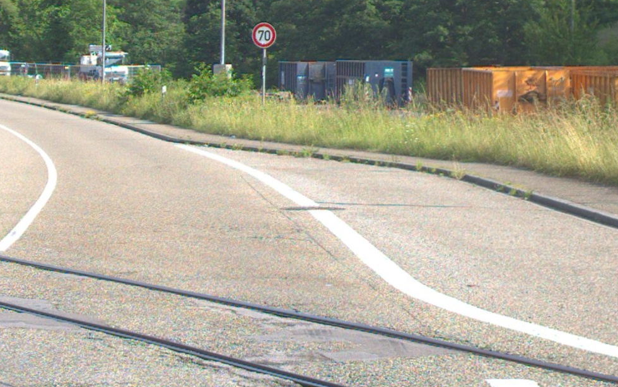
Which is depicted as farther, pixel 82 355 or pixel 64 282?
pixel 64 282

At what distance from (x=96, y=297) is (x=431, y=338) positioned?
2885 millimetres

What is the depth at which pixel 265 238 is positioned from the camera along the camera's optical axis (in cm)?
2048

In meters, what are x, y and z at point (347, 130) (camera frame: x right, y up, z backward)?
(0.80, 1.29, -45.15)

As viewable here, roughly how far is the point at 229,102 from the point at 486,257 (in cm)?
4337

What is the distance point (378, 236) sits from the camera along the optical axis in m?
20.8

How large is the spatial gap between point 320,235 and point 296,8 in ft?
104

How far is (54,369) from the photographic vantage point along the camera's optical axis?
1101cm

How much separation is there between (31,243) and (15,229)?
184 cm

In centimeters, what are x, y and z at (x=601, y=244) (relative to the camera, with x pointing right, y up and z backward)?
(271, -47, -2012)

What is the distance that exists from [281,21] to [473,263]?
113ft

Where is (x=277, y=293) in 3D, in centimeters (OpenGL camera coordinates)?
(-22, -68, -1496)

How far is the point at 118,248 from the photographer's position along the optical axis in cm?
1915

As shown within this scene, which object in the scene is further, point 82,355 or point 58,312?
point 58,312

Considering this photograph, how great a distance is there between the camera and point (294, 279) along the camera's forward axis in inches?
636

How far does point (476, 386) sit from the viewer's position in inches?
423

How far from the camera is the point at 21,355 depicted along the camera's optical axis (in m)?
11.5

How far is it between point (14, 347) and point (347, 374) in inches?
75.6

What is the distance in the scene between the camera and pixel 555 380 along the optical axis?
10875mm

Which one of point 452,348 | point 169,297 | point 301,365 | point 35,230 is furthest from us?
point 35,230

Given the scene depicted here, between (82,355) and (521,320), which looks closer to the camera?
(82,355)

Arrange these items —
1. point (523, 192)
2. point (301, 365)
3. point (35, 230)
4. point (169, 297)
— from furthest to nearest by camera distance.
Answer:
1. point (523, 192)
2. point (35, 230)
3. point (169, 297)
4. point (301, 365)

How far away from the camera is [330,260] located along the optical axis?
18033mm
